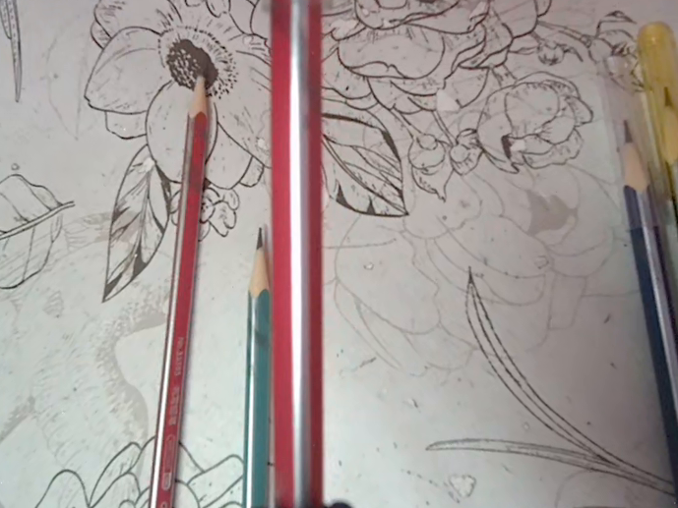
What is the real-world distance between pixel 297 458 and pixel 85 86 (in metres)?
0.193

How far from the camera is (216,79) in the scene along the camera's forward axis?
0.745ft

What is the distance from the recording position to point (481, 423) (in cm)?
19.5

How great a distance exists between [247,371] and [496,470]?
0.075 m

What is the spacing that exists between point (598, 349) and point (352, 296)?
70 mm

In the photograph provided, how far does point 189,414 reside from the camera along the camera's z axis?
21.4 centimetres

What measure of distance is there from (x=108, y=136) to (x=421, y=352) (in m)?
0.131

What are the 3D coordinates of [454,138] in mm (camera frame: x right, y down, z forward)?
(35, -34, 206)

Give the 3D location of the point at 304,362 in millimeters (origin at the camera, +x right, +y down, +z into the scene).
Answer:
(-5, 13, 90)

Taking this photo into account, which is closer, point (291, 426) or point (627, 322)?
point (291, 426)

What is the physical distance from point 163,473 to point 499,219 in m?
0.124

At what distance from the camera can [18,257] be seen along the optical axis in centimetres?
23.6

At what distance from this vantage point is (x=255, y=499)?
202 millimetres

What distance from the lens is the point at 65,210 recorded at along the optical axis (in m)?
0.234

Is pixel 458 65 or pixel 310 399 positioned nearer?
pixel 310 399

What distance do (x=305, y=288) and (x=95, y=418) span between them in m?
0.158

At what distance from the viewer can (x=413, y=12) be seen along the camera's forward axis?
8.43 inches

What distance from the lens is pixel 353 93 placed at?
0.215m

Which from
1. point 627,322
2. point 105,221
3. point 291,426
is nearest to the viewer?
point 291,426

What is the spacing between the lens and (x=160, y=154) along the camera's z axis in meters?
0.228

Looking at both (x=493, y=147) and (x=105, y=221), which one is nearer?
(x=493, y=147)

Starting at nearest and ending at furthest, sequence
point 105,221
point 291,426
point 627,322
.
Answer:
point 291,426 → point 627,322 → point 105,221

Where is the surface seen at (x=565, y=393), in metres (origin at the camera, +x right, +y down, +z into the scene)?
(0.061, 0.034, 0.191)
